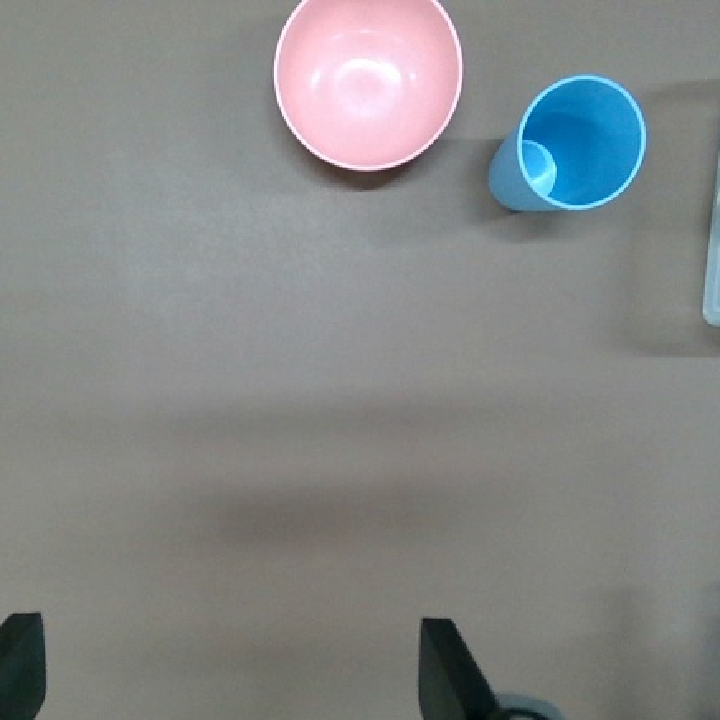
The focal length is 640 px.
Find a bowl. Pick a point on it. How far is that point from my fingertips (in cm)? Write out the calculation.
Where the fingertips would meet: at (237, 631), depth ≈ 16.4 cm
Bowl: at (369, 70), depth ≈ 49.0 cm
Ahead = object depth - fingertip depth = 49.0 - 16.4 = 32.6 cm
Right of the fingertips ≈ 8.0 cm
Down from the fingertips ≈ -31.4 cm
Straight-line distance = √(ahead² + right² + down²) = √(32.6² + 8.0² + (-31.4)²) = 46.0 cm
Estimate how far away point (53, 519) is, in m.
0.560
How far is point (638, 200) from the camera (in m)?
0.515
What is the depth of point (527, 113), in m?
0.415
